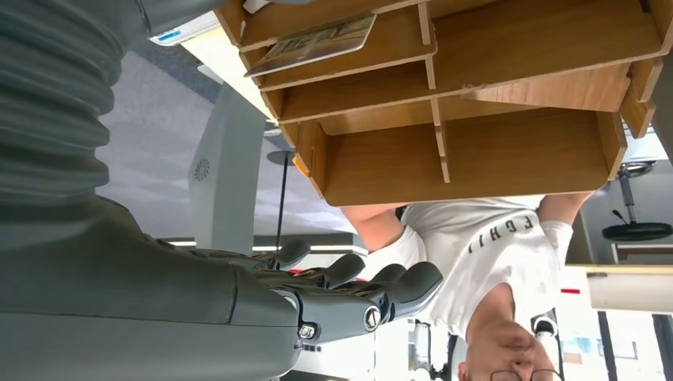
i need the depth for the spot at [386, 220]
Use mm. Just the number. 720
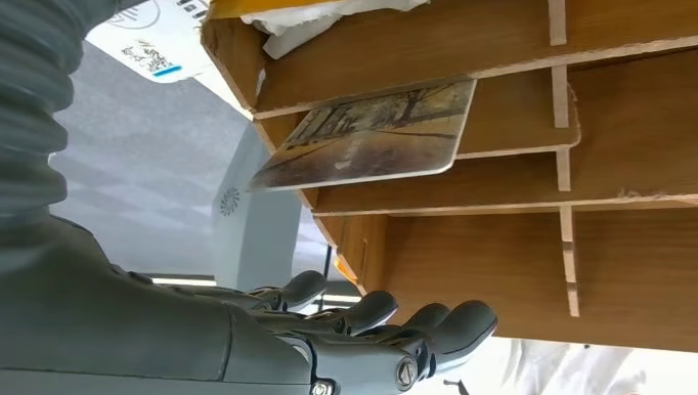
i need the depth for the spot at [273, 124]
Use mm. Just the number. 167
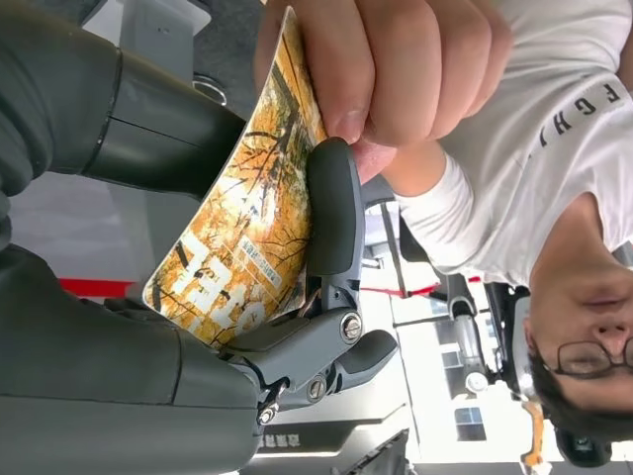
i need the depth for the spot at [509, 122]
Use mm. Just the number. 634
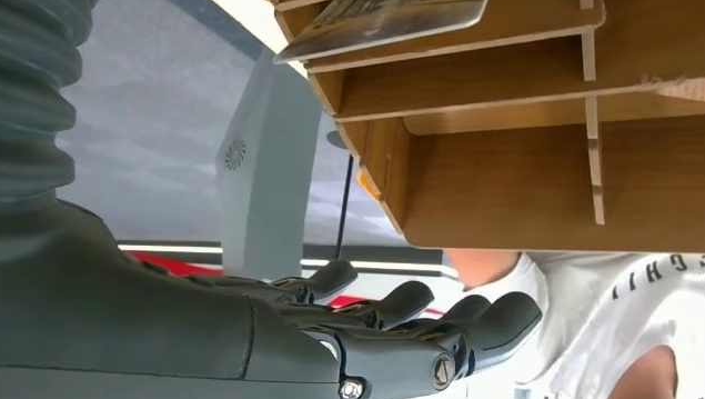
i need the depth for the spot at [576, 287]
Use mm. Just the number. 723
